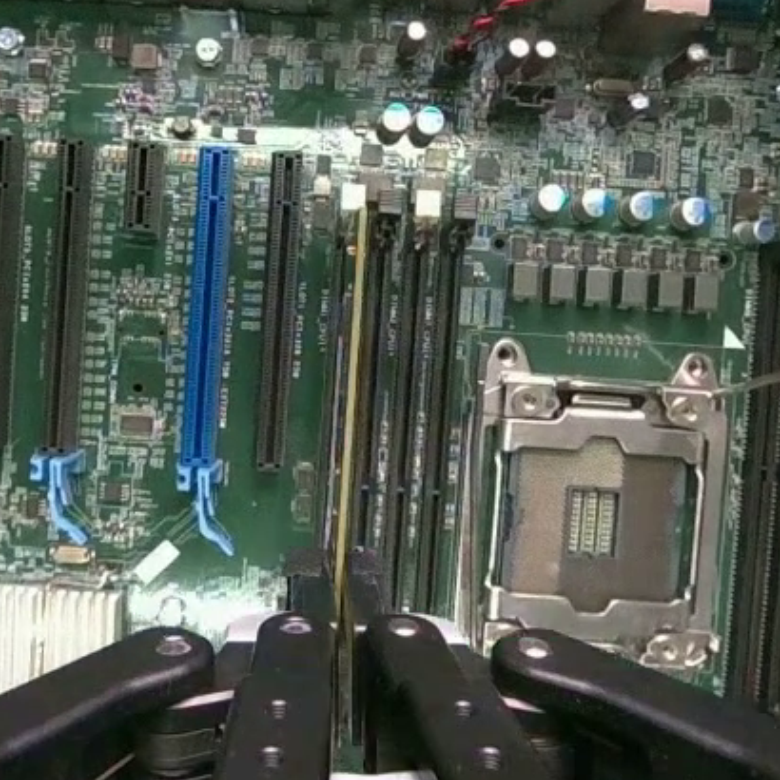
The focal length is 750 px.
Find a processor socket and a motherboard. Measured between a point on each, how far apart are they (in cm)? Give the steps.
Processor socket: at (605, 470), depth ≈ 21.8 cm
Motherboard: at (307, 286), depth ≈ 22.0 cm
Gap across the image ≈ 10.3 cm
Depth gap = 22.0 − 21.8 = 0.2 cm
Distance = √(gap across the image² + depth gap²) = √(10.3² + 0.2²) = 10.3 cm
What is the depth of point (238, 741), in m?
0.078
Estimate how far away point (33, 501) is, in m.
0.221
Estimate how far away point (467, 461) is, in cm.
21.9
